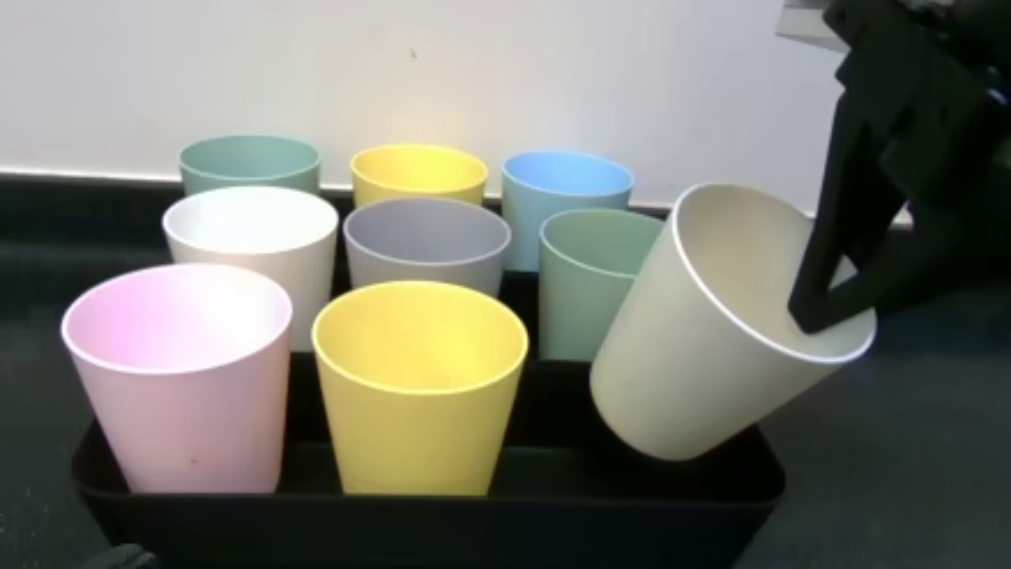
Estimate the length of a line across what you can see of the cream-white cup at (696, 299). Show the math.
Actual size ≈ 6.9 cm
Endpoints: (658, 237), (768, 413)
Size in the image = sqrt((768 - 658)^2 + (413 - 237)^2) = 208 px
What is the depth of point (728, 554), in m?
0.28
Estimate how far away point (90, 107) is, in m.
0.44
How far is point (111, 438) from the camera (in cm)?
25.2
